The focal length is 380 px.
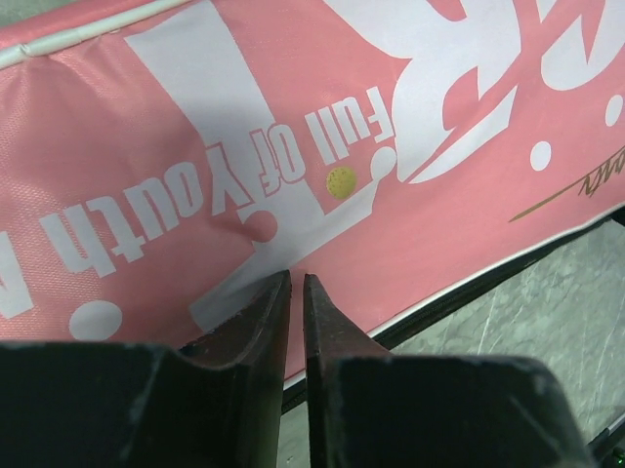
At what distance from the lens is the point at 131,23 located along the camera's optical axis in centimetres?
9.7

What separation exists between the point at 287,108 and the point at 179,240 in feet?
0.18

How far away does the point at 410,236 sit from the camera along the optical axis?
0.18m

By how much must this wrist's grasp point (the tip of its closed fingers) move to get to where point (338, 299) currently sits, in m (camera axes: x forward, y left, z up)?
(0.020, -0.018, -0.010)

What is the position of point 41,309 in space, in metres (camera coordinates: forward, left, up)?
(0.093, 0.066, -0.018)

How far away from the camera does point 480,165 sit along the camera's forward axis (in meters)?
0.19

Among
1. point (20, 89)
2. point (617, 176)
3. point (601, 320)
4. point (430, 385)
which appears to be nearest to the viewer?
point (430, 385)

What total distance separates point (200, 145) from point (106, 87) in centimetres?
2.7

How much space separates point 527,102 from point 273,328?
176 millimetres

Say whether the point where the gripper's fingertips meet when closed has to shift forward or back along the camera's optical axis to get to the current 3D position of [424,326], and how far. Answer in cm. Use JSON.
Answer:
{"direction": "forward", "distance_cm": 6.3}

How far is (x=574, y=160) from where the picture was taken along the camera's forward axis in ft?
0.72

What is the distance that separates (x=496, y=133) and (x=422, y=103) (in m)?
0.06

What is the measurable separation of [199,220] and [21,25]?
2.43 inches

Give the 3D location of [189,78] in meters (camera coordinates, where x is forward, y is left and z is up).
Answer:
(0.104, 0.033, 0.044)

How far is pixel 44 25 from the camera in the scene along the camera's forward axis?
0.09 m

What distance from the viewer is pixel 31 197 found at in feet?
0.29

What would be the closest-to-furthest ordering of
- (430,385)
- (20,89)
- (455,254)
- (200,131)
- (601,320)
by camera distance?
(430,385) < (20,89) < (200,131) < (455,254) < (601,320)

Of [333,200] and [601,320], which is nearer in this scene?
[333,200]

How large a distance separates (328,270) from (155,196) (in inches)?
3.15

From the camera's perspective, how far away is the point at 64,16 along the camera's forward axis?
0.09m

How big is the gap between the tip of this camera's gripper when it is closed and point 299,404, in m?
0.07

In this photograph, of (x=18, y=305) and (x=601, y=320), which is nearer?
(x=18, y=305)

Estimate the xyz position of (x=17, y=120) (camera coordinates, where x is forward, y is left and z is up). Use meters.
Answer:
(0.088, 0.069, 0.027)

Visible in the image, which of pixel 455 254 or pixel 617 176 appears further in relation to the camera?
pixel 617 176

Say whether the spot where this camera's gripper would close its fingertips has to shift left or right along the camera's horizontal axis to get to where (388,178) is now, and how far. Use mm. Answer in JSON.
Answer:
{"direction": "right", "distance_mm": 38}

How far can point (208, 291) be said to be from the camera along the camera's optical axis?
12.5 centimetres

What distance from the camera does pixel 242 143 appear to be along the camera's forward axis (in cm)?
11.7
